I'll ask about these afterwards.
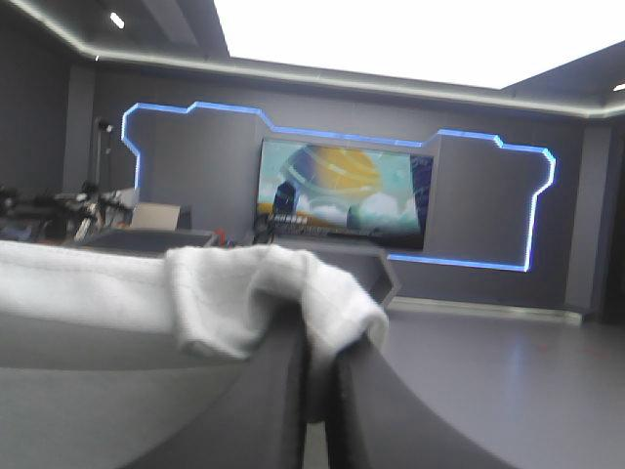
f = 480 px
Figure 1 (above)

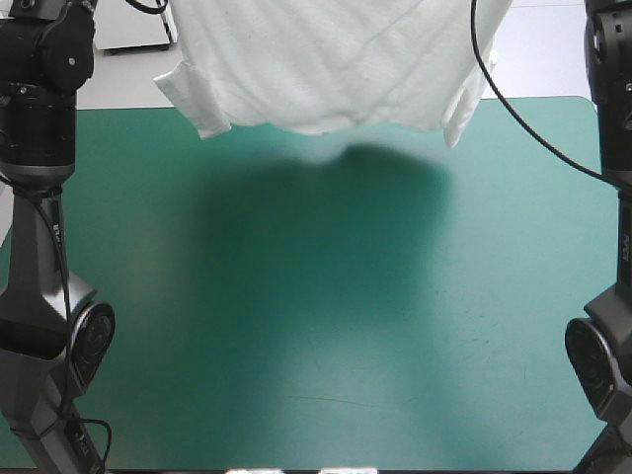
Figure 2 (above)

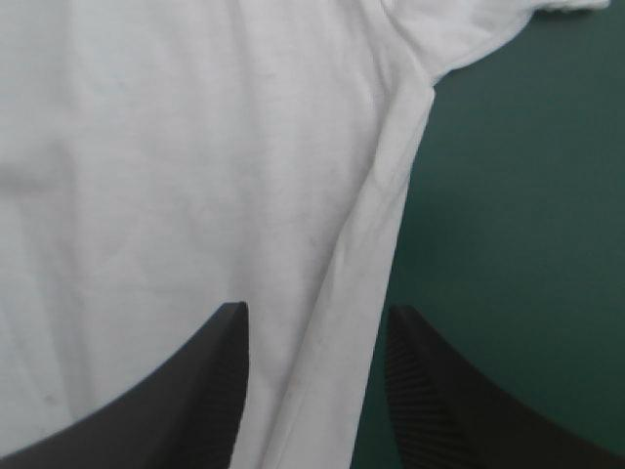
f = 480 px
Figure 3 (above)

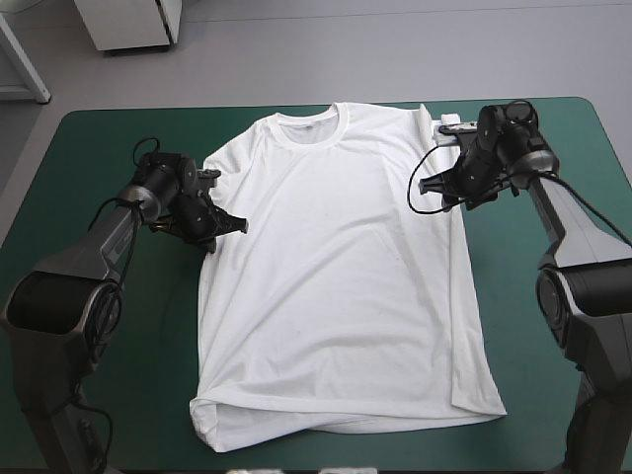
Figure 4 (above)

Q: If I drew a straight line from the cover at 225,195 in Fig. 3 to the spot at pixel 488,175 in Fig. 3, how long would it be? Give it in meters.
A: Around 0.10 m.
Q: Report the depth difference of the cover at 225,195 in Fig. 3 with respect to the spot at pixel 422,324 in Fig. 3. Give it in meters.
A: 0.08 m behind.
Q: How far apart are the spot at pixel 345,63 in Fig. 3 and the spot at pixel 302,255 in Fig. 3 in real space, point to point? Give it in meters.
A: Around 0.07 m, point to point.
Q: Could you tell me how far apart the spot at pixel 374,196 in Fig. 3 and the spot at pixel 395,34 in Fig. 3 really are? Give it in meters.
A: My estimate is 0.06 m.
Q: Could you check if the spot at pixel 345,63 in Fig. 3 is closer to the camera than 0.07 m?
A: No.
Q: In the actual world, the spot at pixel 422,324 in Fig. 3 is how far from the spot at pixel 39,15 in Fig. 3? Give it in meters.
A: Close to 0.17 m.
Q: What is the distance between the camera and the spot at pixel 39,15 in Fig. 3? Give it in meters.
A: Approximately 0.18 m.
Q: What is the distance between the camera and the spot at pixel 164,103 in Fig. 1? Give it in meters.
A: Maybe 4.83 m.
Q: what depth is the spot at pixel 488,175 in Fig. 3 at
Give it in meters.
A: Roughly 0.18 m from the viewpoint.
